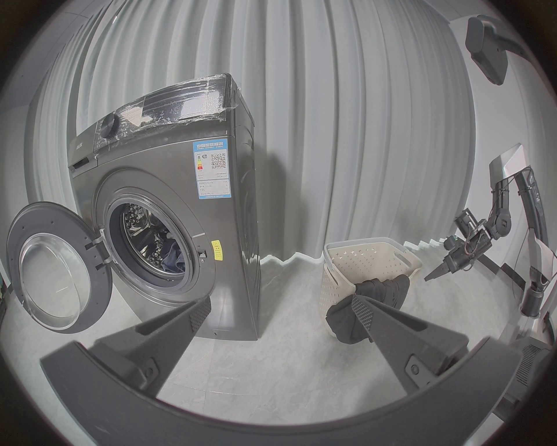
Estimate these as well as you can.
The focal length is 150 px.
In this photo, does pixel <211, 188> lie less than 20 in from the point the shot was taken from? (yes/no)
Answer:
yes
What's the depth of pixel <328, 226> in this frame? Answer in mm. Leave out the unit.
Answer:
1021
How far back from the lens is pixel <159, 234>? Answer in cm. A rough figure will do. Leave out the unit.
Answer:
64
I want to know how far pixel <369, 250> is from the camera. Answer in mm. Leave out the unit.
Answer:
644
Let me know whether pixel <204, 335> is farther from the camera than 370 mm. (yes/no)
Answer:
yes
